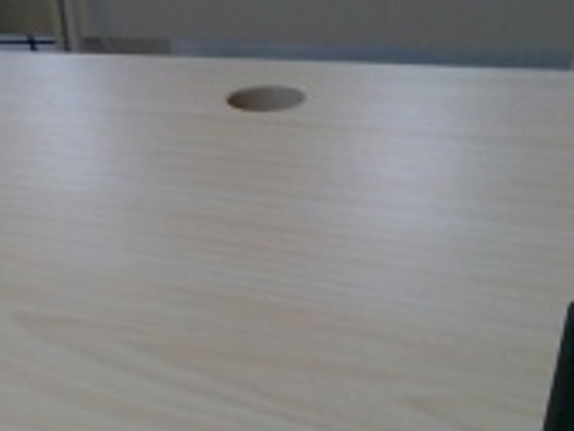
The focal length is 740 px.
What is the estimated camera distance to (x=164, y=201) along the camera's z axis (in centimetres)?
38.2

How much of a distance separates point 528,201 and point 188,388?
210 mm

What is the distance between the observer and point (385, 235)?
0.355 meters

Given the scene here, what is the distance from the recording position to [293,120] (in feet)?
1.602

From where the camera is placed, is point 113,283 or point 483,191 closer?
point 113,283

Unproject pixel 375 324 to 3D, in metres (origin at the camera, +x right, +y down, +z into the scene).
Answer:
(0.032, 0.042, 0.294)

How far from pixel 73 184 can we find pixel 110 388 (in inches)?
7.01

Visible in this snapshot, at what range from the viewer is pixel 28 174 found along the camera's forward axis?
0.413 m

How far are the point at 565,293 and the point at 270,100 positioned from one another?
0.261 metres

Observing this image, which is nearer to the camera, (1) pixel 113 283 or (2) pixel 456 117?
(1) pixel 113 283

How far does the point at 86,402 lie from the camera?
245 millimetres

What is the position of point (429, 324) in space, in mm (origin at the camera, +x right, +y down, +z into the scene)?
(52, 42, 296)

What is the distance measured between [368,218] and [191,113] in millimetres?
177

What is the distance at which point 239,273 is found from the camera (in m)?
0.323

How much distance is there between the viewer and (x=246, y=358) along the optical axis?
272 mm

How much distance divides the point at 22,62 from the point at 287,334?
428 mm

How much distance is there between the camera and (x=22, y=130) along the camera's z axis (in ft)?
1.557

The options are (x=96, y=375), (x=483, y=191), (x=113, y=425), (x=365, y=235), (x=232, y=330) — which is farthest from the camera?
(x=483, y=191)

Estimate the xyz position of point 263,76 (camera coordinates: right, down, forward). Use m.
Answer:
(-0.020, -0.103, 0.566)

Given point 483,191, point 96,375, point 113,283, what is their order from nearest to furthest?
point 96,375
point 113,283
point 483,191

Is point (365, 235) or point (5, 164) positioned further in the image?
point (5, 164)

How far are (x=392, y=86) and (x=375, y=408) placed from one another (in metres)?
0.331

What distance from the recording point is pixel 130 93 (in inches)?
21.09
